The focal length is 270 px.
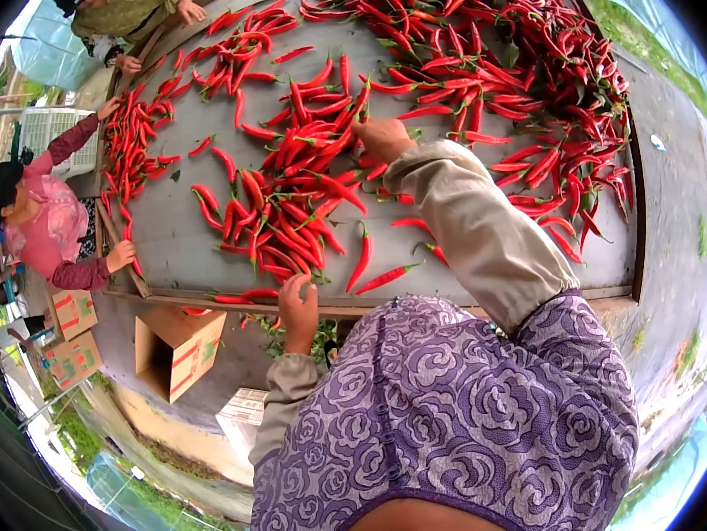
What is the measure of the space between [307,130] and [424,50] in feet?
1.130

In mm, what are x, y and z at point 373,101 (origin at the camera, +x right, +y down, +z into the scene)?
(48, -367, 531)

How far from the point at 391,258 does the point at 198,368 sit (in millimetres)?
1528

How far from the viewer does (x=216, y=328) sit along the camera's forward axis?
4.849 feet

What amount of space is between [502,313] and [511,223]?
90 mm

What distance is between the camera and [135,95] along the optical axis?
652mm

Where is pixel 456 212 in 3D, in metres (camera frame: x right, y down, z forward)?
(0.122, -0.063, 0.302)

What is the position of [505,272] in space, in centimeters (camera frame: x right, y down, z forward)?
(14.9, 0.7, 23.8)

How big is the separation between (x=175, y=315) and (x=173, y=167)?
3.213ft

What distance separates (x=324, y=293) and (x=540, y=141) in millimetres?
621

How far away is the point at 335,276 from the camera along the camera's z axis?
0.607 metres

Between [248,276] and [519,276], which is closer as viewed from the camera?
[519,276]

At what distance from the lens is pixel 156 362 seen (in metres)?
1.257

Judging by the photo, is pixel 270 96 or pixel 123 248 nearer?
pixel 270 96

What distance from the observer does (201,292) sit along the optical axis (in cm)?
71.0

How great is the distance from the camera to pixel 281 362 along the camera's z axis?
441mm

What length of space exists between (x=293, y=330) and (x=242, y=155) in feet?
1.483

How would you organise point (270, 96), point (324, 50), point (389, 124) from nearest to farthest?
point (389, 124) → point (324, 50) → point (270, 96)

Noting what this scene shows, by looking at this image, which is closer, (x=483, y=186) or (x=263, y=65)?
(x=483, y=186)

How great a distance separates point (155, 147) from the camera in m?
0.678

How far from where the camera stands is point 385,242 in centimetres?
57.5

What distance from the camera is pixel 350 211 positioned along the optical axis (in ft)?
1.893

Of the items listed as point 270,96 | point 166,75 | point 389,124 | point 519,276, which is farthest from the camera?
point 166,75
